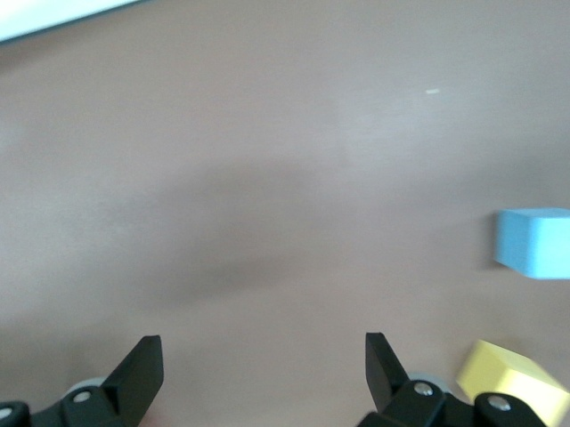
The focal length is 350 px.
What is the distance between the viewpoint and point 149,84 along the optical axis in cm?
36.9

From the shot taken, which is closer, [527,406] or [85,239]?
[527,406]

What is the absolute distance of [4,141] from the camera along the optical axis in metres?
0.385

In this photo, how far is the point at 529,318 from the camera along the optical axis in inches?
15.51

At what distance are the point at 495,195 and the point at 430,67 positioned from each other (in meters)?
0.155

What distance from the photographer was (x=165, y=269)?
40.1 cm

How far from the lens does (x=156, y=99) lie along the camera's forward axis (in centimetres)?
37.1

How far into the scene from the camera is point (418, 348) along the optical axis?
0.405 meters

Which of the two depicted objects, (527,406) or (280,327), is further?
(280,327)

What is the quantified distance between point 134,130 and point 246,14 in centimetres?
17.1

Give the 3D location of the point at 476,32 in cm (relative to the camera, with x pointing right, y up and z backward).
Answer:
(19.3, 18.6, -34.8)

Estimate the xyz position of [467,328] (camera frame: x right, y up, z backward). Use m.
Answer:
(0.210, -0.133, -0.399)

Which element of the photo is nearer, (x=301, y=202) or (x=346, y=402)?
(x=301, y=202)

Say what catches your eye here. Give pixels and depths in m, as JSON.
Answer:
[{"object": "loose blue cube", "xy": [533, 243], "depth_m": 0.322}]

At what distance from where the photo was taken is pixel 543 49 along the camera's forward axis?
0.348 m

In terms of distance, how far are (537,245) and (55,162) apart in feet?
1.672

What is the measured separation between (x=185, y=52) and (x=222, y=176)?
0.135m

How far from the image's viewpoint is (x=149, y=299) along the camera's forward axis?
0.407m
